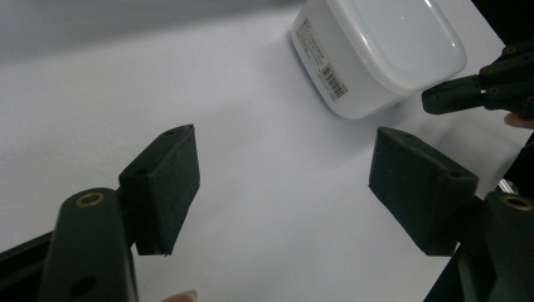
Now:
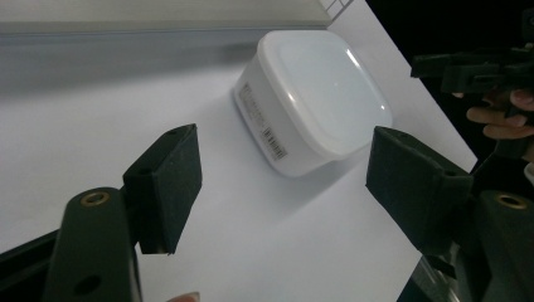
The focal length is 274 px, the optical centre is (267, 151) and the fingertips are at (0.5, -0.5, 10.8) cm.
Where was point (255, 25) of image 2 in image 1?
out of view
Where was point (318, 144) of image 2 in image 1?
[385, 76]
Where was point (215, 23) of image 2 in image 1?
out of view
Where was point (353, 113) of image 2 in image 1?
[421, 47]
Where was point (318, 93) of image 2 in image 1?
[383, 24]
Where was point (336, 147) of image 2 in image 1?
[405, 80]
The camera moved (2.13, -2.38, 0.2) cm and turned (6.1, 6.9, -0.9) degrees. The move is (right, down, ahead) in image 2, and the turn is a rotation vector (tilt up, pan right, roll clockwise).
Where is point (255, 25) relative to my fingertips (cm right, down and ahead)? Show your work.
Match in image 1: out of view, so can't triangulate
Depth by eye: about 30.0 cm
Right of the camera = (x - centre x) * depth / focal length = (255 - 267) * 30.0 / 274 = -1.3 cm
Down from the camera = (y - centre y) * depth / focal length = (25 - 151) * 30.0 / 274 = -13.8 cm
Offset = (right, down, depth) - fingertips = (-1.3, -13.8, 30.0) - (0.5, -0.5, 10.8) = (-1.8, -13.3, 19.2) cm
Would the fingertips close on that exact spot? no
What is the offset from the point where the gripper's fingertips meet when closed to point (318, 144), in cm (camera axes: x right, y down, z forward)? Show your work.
Match in image 1: (385, 76)
Lens distortion: small
With the camera's turn undone = (385, 76) rotated by (-6.1, -6.9, 0.9) degrees = (346, 111)
Disparity in y = 111 - 144 = -33 px
Pixels from centre = 111 - 151 = -40 px
Depth = (focal length * move down - pixels from centre * move ahead) / disparity = (274 * (-2.38) - (-40) * 0.2) / (-33) = (-652.12 - (-8)) / (-33) = -644.12 / (-33) = 19.5 cm
Right of the camera = (x - centre x) * depth / focal length = (318 - 267) * 19.5 / 274 = 3.6 cm
Down from the camera = (y - centre y) * depth / focal length = (144 - 151) * 19.5 / 274 = -0.5 cm
Offset = (right, down, depth) - fingertips = (3.6, -0.5, 19.5) - (0.5, -0.5, 10.8) = (3.1, 0.0, 8.7) cm
Would the fingertips close on that exact spot? no
